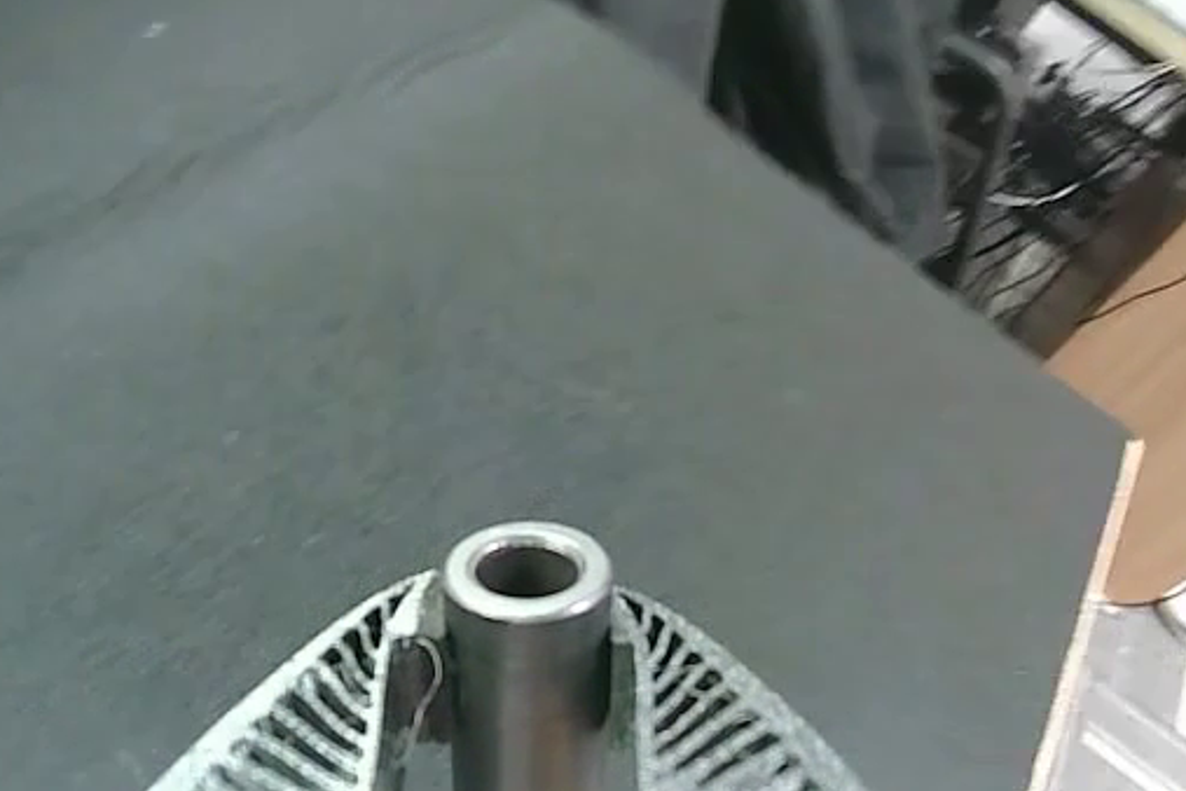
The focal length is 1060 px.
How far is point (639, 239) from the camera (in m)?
0.385
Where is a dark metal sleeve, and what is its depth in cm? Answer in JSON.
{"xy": [525, 686], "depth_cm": 12.0}
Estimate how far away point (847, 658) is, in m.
0.302
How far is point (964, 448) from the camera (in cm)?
37.9
